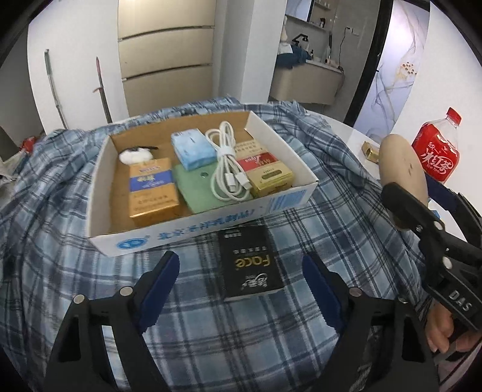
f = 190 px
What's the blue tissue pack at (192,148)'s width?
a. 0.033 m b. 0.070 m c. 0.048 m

c

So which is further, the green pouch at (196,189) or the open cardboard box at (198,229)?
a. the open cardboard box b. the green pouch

b

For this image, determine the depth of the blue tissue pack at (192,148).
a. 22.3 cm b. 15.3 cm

a

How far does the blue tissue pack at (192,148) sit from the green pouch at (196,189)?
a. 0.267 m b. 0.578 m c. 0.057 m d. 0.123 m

c

